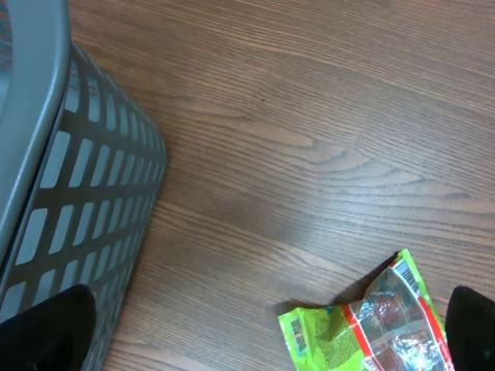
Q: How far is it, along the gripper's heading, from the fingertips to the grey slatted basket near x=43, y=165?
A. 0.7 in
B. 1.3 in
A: B.
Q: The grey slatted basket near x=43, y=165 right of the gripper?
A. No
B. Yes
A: A.
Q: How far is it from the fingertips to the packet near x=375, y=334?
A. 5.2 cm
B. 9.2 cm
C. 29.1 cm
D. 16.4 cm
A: C.
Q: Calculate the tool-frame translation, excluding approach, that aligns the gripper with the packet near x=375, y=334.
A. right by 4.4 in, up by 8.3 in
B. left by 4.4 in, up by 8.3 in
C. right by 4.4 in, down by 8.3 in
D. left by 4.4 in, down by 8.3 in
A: C.
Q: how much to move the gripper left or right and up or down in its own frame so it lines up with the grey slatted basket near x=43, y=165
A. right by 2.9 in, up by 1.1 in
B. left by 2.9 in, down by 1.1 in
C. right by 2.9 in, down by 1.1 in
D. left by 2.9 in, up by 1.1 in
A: D.
